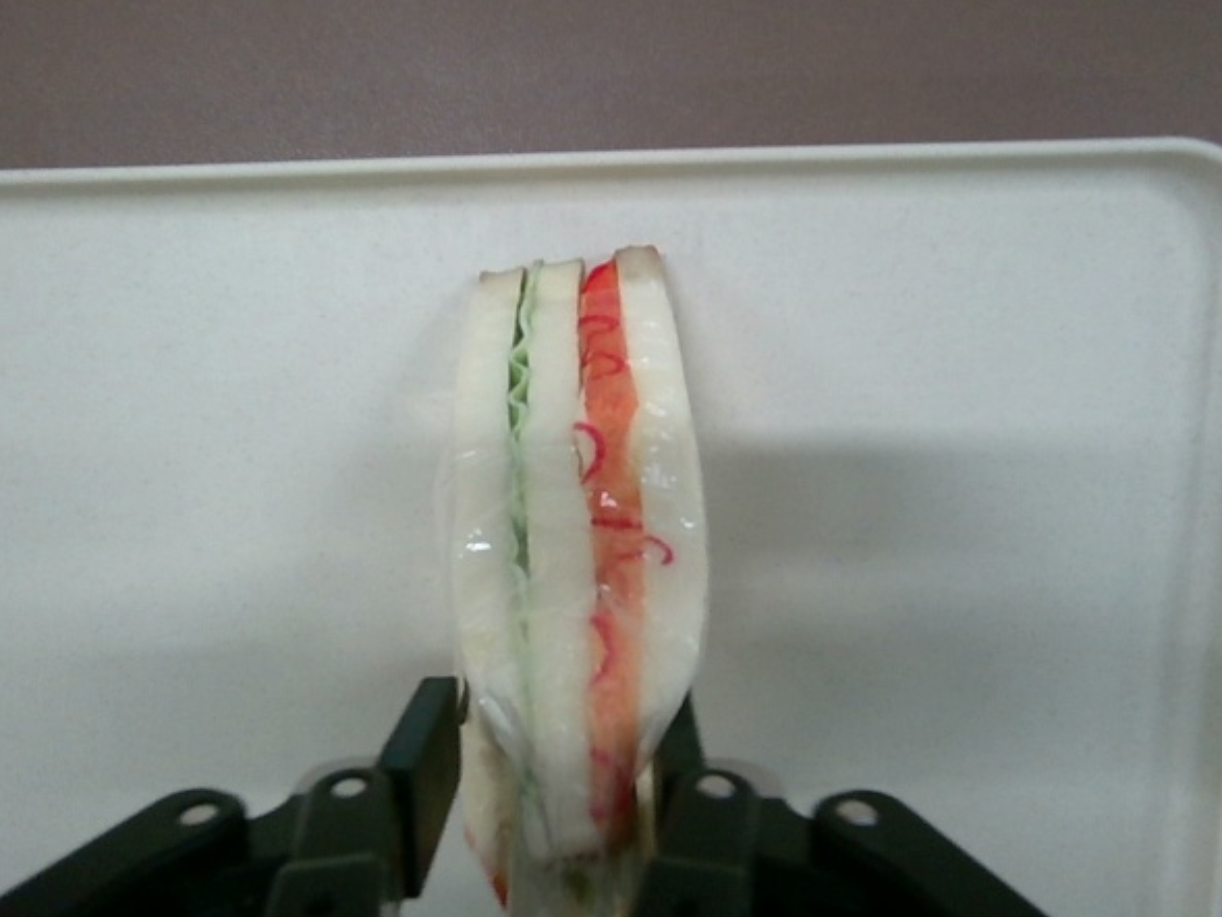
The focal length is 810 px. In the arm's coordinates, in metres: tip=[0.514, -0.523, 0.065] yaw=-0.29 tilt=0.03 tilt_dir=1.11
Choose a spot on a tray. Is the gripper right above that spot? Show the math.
Tray: at (198, 471)
Going straight down, the gripper lands at: (558, 718)
Error right in the image ≈ -0.099 m
Error up in the image ≈ 0.044 m
Image right, in the arm's axes = (cos(yaw), sin(yaw)) = (cos(-0.29), sin(-0.29)) = (0.958, -0.286)
Image up, in the arm's axes = (-sin(yaw), cos(yaw)) = (0.286, 0.958)
Move = error right × image right + error up × image up = -0.099 × (0.958, -0.286) + 0.044 × (0.286, 0.958) = (-0.082, 0.070) m
Goal = tip + move = (0.514, -0.523) + (-0.082, 0.070) = (0.432, -0.453) m
Distance to move = √((-0.082)² + 0.070²) = 0.108 m
Lined up (within 0.02 m)? 0.108 ≥ 0.02, so no
